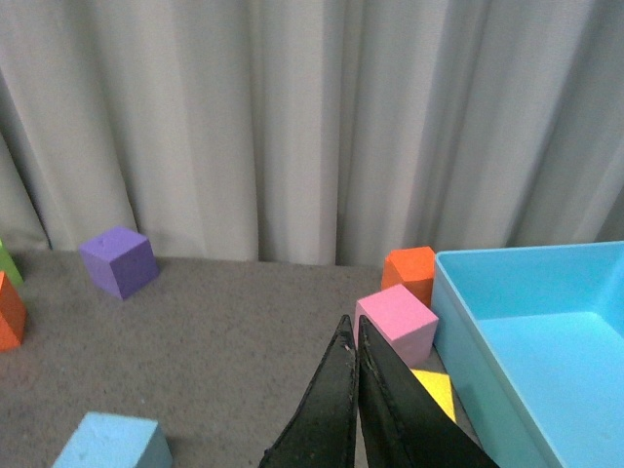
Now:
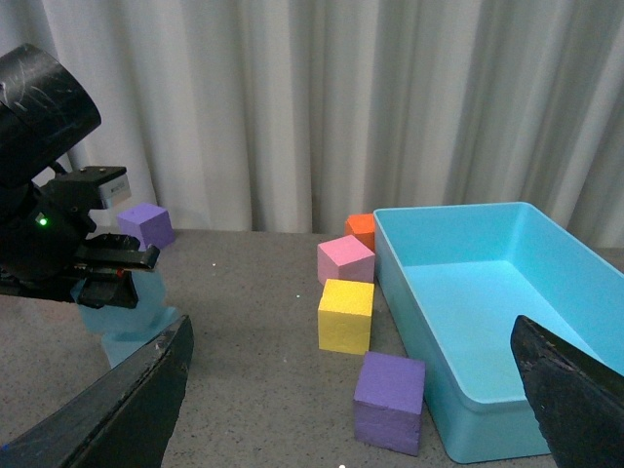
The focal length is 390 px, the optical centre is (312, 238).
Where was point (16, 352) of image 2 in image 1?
out of view
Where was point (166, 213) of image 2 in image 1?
[146, 242]
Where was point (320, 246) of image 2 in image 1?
[360, 302]
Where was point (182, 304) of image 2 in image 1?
[169, 384]
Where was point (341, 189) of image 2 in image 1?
[375, 210]
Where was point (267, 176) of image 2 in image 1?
[281, 194]
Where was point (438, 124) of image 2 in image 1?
[511, 131]
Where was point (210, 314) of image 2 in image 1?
[208, 403]
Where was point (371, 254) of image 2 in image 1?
[434, 318]
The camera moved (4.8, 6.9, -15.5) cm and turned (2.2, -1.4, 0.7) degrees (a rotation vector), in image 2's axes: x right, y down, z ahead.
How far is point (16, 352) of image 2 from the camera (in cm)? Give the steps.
In image 1: out of view, so can't triangulate
Depth by eye: about 45.5 cm
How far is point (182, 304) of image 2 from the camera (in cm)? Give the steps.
In image 1: (169, 384)
Lens distortion: small
Without the rotation = (169, 384) rotated by (-2.2, 1.4, -0.7) degrees = (180, 402)
Disparity in y = 402 - 304 = 98 px
Pixels from centre = 402 - 238 = 164 px
Depth = (focal length * move down - pixels from centre * move ahead) / disparity = (390 * 6.9 - 164 * (-15.5)) / 98 = (2691 - (-2542)) / 98 = 5233 / 98 = 53.4 cm
